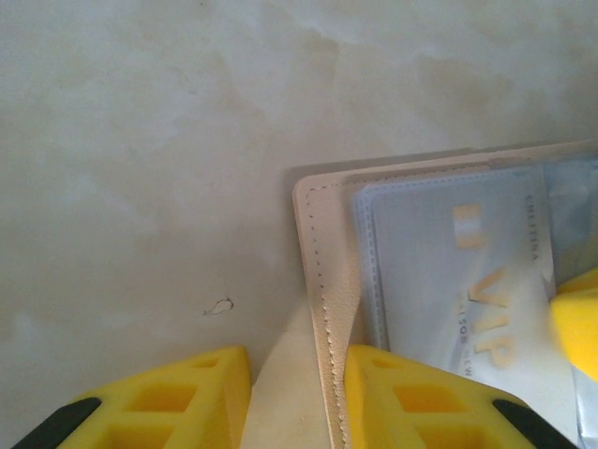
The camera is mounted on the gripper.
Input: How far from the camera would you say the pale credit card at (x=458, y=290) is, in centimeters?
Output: roughly 9.6 cm
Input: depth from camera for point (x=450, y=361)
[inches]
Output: roughly 3.8 in
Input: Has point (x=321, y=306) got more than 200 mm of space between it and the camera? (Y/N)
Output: N
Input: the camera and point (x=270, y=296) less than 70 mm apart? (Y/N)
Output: N
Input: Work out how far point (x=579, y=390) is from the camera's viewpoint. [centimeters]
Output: roughly 10.5 cm
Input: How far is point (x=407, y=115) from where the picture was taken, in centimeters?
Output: roughly 10.4 cm
